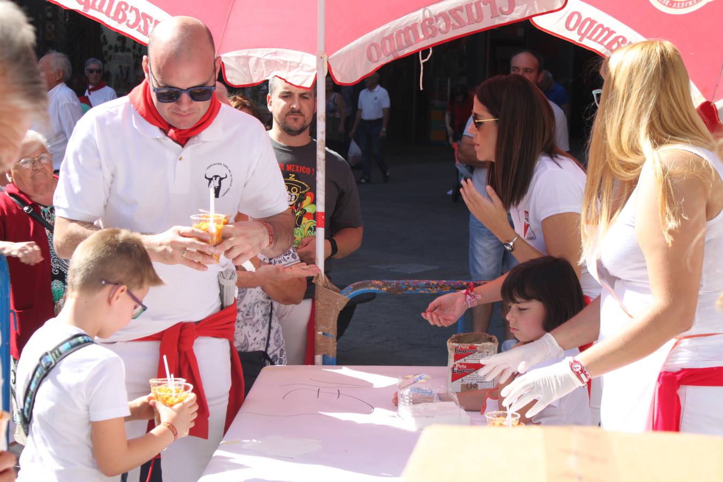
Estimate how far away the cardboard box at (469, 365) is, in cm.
303.5
